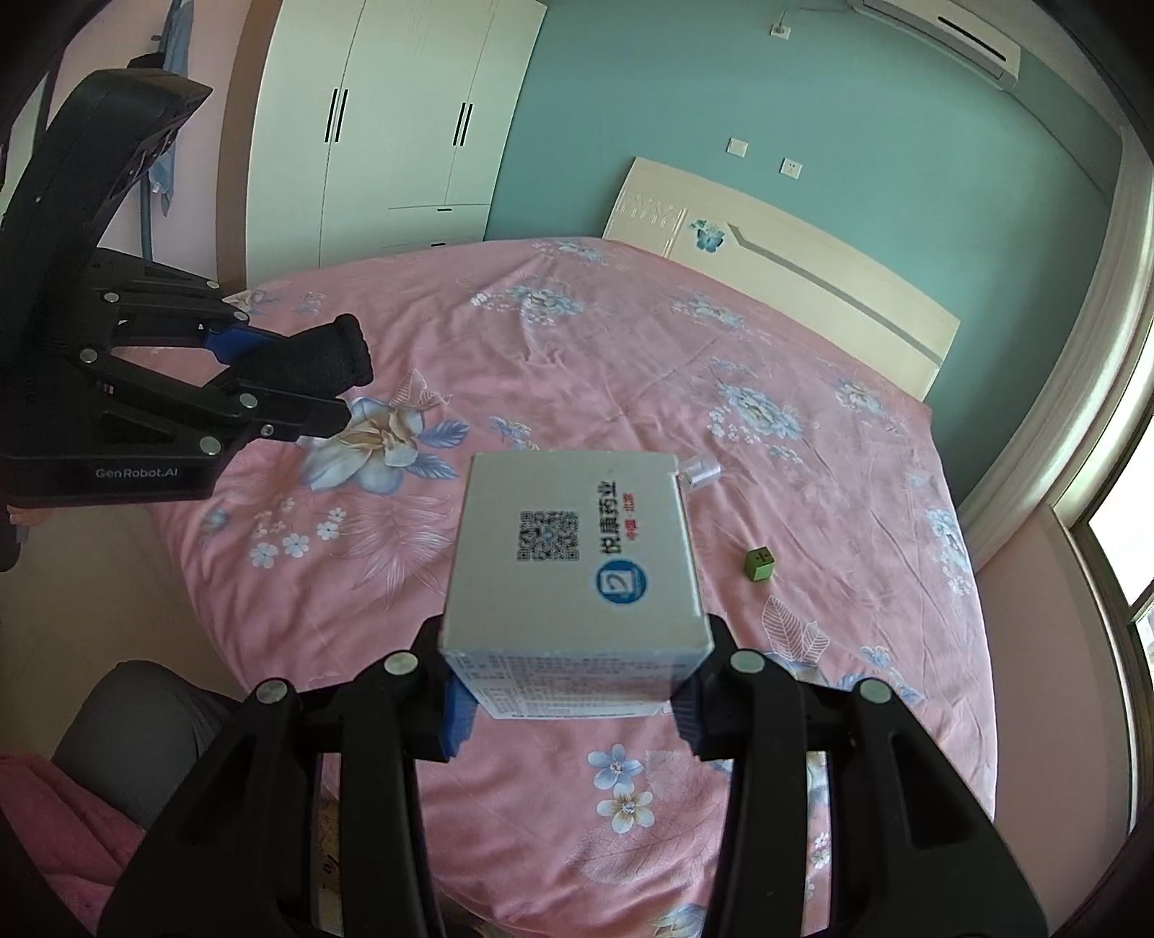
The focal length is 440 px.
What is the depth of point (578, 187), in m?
2.10
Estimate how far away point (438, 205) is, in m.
2.10
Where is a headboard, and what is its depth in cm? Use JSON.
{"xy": [763, 252], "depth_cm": 171.6}
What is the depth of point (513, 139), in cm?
211.7
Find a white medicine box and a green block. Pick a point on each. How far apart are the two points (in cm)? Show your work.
White medicine box: pixel (575, 610), depth ≈ 6.6 cm
Green block: pixel (759, 561), depth ≈ 51.5 cm
Offset across the image ≈ 25.1 cm
Depth offset = 51.5 − 6.6 = 44.9 cm
Total distance = √(offset across the image² + depth offset²) = √(25.1² + 44.9²) = 51.4 cm
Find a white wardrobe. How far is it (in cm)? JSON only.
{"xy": [398, 112], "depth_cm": 147.3}
